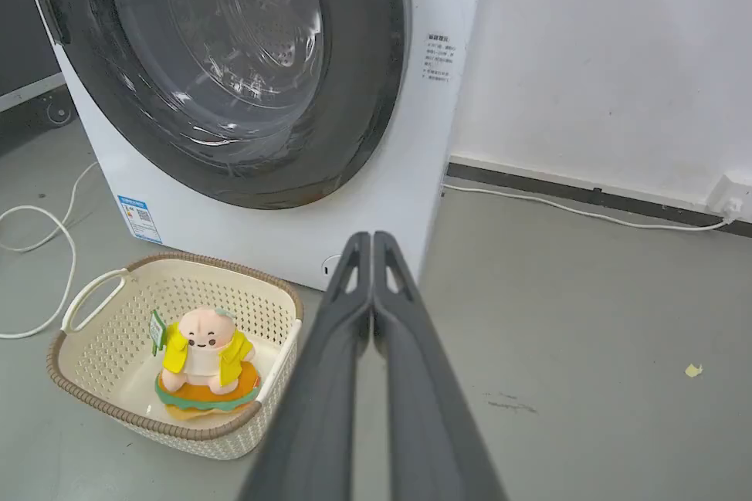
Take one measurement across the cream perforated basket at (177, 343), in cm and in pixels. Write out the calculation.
Physical size ≈ 25.1 cm
Edges: (141, 433), (211, 259)
Size in the image = √((211 - 141)² + (433 - 259)²) = 188 px
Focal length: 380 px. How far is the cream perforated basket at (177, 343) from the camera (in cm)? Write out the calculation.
Depth = focal length × physical size / size in the image = 380 × 25.1 / 188 = 50.7 cm
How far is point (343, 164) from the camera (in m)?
0.457
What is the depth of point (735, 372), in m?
0.627
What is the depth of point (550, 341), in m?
0.674
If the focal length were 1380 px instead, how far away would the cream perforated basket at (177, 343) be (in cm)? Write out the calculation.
Depth = focal length × physical size / size in the image = 1380 × 25.1 / 188 = 184.2 cm
